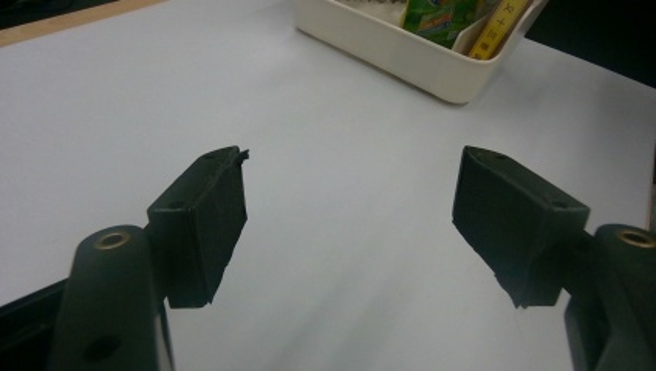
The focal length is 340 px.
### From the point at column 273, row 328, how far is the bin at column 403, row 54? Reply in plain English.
Straight-line distance, the point at column 273, row 328 to the bin at column 403, row 54: 25.8 centimetres.

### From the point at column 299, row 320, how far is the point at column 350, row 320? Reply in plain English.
Straight-line distance, the point at column 299, row 320 to the point at column 350, row 320: 2.7 centimetres.

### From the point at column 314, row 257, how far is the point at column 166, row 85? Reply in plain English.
Straight-line distance, the point at column 314, row 257 to the point at column 166, row 85: 20.4 centimetres.

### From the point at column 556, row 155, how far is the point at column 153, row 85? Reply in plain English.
Straight-line distance, the point at column 556, row 155 to the point at column 153, row 85: 35.2 centimetres.

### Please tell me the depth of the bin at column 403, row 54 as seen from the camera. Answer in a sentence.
The bin at column 403, row 54 has a depth from the camera of 30.9 centimetres.

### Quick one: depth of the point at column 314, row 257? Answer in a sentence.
Judging by eye, the point at column 314, row 257 is 19.9 centimetres from the camera.

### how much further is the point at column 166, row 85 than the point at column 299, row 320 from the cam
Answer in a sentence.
Subtracting the depth of the point at column 299, row 320 from that of the point at column 166, row 85 gives 11.3 centimetres.

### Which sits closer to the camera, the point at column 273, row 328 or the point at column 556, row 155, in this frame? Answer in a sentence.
Checking the point at column 273, row 328 against the point at column 556, row 155, the one with less depth is the point at column 273, row 328.

